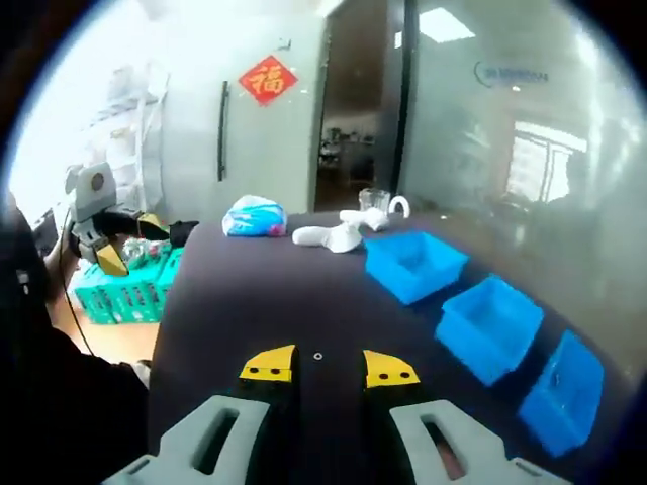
(1) point x=312, y=134 vs point x=353, y=419, which is further away
a) point x=312, y=134 b) point x=353, y=419
Solution: a
(2) Looking at this photo, what's the depth of point x=307, y=97?
a) 127.5cm b) 39.8cm c) 86.5cm d) 58.7cm
Solution: a
(3) Point x=170, y=187 and point x=335, y=71: which of them is farther from the lens?
a) point x=335, y=71 b) point x=170, y=187
Solution: b
(4) For this image, determine the depth of point x=481, y=104.
a) 38.2cm b) 19.1cm
Solution: a
(5) What depth would a depth sensor at the camera report for point x=253, y=331?
a) 22.3cm b) 12.1cm c) 75.5cm d) 41.0cm
Solution: a
